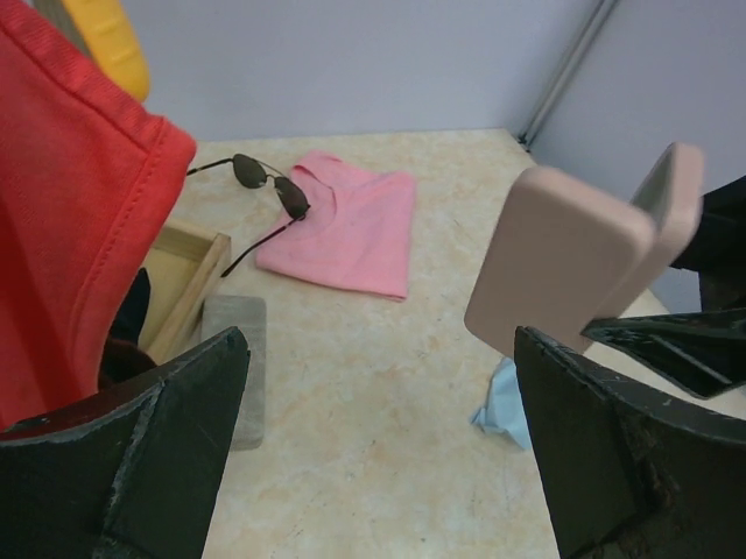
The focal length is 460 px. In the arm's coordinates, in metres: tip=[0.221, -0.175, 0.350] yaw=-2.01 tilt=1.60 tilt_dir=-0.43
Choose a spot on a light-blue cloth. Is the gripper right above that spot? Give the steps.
Light-blue cloth: at (501, 416)
Where the gripper would land: (288, 550)
Error right in the image ~ 0.223 m
Error up in the image ~ 0.146 m
Image right, in the arm's axes = (cos(yaw), sin(yaw)) = (cos(-2.01), sin(-2.01)) = (-0.425, -0.905)
Image up, in the arm's axes = (-sin(yaw), cos(yaw)) = (0.905, -0.425)
Move = error right * image right + error up * image up = 0.223 * (-0.425, -0.905) + 0.146 * (0.905, -0.425) = (0.037, -0.264) m
Goal = tip + move = (0.221, -0.175) + (0.037, -0.264) = (0.258, -0.439) m
Length of the move = sqrt(0.037**2 + (-0.264)**2) = 0.267 m
Lined up (within 0.02 m)? 0.267 >= 0.02, so no
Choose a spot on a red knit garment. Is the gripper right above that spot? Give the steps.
Red knit garment: at (94, 168)
Where the gripper would land: (288, 550)
Error right in the image ~ -0.077 m
Error up in the image ~ -0.002 m
Image right, in the arm's axes = (cos(yaw), sin(yaw)) = (cos(-2.01), sin(-2.01)) = (-0.425, -0.905)
Image up, in the arm's axes = (-sin(yaw), cos(yaw)) = (0.905, -0.425)
Move = error right * image right + error up * image up = -0.077 * (-0.425, -0.905) + (-0.002) * (0.905, -0.425) = (0.031, 0.071) m
Goal = tip + move = (0.221, -0.175) + (0.031, 0.071) = (0.252, -0.104) m
Length of the move = sqrt(0.031**2 + 0.071**2) = 0.077 m
Lined up (within 0.02 m)? 0.077 >= 0.02, so no
